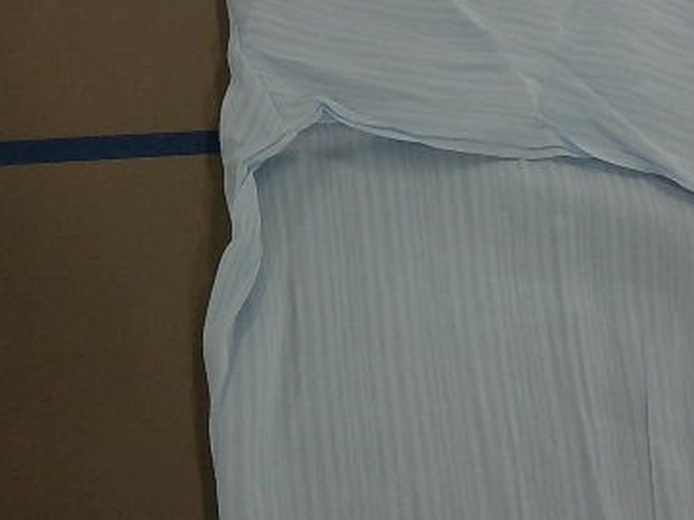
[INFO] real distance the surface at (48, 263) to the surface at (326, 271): 10.4 cm
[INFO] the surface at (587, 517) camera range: 33.9 cm
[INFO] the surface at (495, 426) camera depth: 34.4 cm
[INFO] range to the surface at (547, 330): 35.4 cm
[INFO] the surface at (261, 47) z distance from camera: 36.6 cm
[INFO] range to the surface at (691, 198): 37.0 cm
